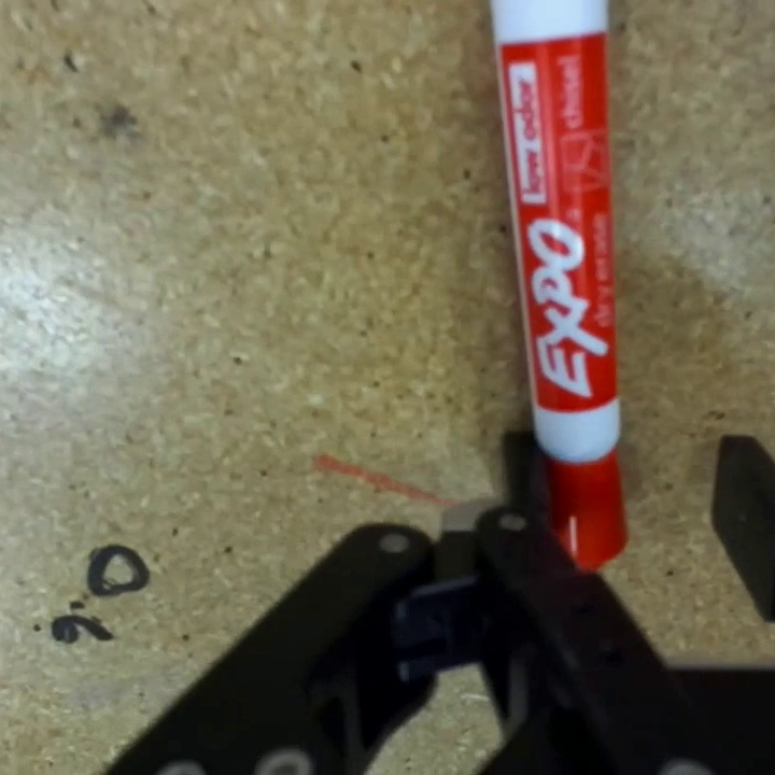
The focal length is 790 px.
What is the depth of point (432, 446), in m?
0.17
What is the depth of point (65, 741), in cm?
19.1
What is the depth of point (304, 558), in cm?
17.9
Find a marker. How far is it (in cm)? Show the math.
Position in the image: (574, 294)
Endpoints: (521, 285), (612, 282)
Apparent span = √((612 − 521)² + (285 − 282)²) = 91 px
True span ≈ 1.6 cm
Depth = focal length × true span ÷ apparent span = 790 × 1.6 ÷ 91 = 13.9 cm
